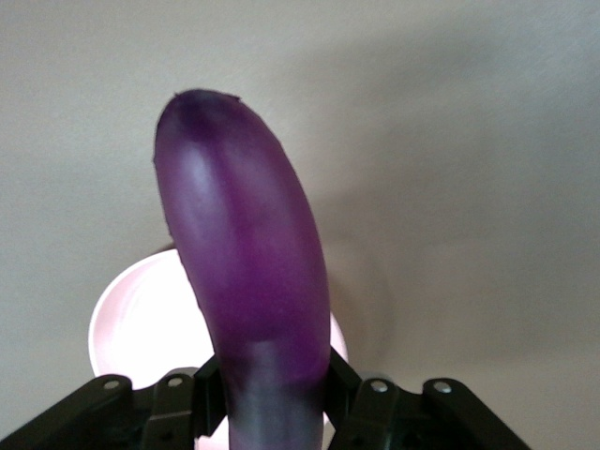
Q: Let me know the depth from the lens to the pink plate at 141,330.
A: 29.8 cm
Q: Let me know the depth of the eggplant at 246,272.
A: 9.4 cm
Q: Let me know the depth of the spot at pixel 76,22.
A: 23.1 cm
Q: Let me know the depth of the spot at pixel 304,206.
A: 10.1 cm
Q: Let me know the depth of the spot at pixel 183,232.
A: 9.4 cm
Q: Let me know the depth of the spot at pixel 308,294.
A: 10.6 cm
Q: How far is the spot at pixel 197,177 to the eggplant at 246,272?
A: 2.7 cm
